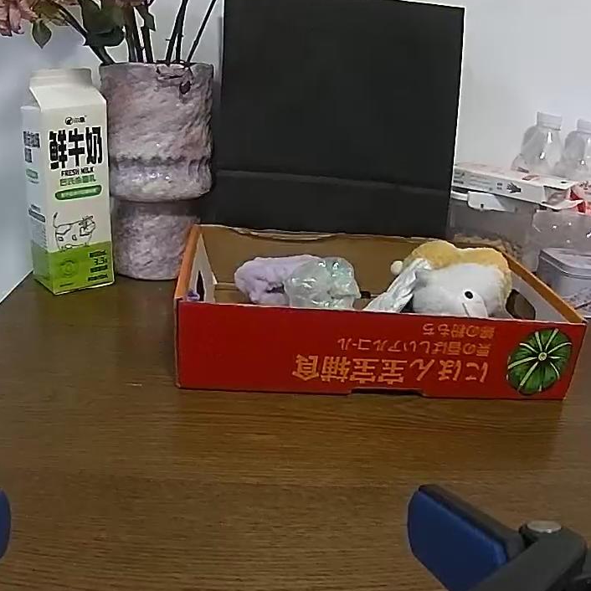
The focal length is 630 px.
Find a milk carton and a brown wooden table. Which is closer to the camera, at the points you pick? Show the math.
Milk carton: pixel (69, 181), depth ~ 61.7 cm
Brown wooden table: pixel (213, 474), depth ~ 38.2 cm
Compare the depths: 38.2 < 61.7
Closer to the camera: brown wooden table
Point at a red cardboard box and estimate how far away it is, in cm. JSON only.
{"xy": [381, 357], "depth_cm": 45.4}
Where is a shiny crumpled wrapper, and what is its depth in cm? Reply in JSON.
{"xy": [322, 285], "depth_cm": 53.1}
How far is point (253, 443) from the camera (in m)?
0.41
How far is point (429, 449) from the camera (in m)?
0.41
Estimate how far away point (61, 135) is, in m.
0.59
